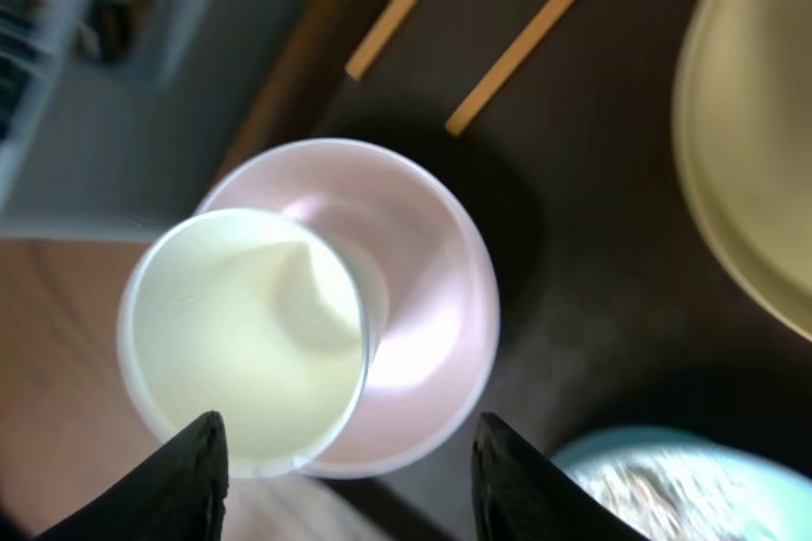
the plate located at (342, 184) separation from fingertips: 0.116 m
